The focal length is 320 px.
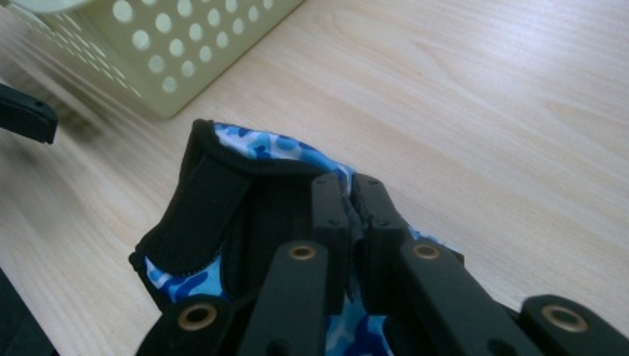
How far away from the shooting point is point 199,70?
0.199 meters

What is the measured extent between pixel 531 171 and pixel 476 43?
0.097m

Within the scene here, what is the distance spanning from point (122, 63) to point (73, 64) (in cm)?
11.9

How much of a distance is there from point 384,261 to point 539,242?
0.113m

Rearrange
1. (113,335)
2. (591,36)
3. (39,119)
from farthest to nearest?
(591,36) → (39,119) → (113,335)

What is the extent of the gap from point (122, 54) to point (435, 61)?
0.179m

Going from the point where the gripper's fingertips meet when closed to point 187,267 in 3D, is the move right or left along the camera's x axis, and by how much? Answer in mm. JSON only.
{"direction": "left", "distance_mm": 47}

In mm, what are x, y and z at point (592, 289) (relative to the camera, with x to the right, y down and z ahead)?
(118, 47, 136)

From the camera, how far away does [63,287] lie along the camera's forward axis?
0.159 meters

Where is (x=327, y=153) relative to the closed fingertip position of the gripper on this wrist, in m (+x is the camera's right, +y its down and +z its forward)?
(-0.001, -0.020, 0.069)

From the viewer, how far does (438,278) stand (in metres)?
0.061

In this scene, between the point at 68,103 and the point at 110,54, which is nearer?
the point at 110,54

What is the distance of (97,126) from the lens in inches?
8.19

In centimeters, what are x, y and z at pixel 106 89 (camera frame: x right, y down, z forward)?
(-14.5, -6.2, 22.4)

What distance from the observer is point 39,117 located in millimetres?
171

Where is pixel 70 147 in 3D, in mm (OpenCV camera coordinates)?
(-154, -19, 202)

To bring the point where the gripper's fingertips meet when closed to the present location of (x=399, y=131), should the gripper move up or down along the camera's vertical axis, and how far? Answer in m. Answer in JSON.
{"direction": "up", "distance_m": 0.033}

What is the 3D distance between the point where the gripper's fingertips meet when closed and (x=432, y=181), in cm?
7.6

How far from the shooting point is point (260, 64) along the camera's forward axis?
22.0 centimetres

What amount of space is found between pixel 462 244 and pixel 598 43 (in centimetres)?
16.7

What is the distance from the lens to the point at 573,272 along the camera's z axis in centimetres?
14.0

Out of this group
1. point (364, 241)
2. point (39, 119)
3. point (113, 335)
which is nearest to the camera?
point (364, 241)

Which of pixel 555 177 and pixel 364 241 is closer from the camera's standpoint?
pixel 364 241

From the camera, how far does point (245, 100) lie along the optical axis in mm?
206

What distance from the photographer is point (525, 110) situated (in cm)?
18.3

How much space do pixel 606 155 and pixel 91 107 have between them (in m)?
0.308
